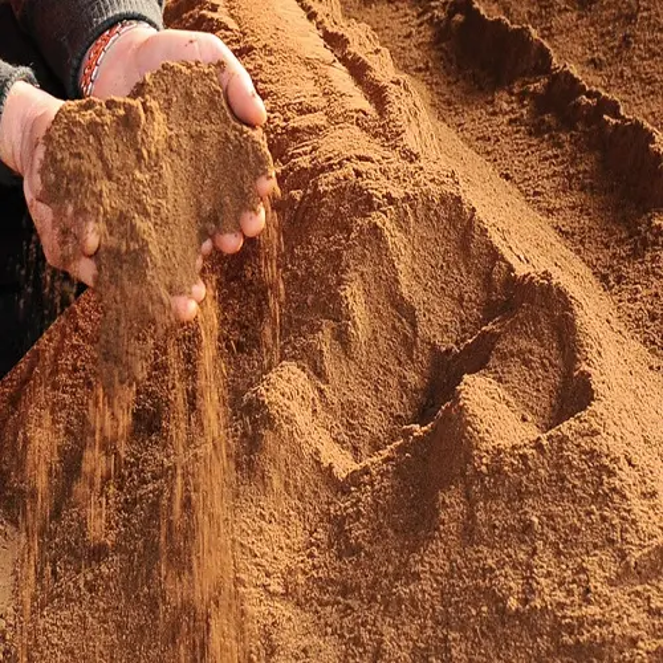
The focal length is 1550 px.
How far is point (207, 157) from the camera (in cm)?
99.9
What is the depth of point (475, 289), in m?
1.033
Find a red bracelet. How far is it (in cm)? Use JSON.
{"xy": [101, 53], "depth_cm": 112.3}
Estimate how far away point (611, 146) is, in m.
1.174
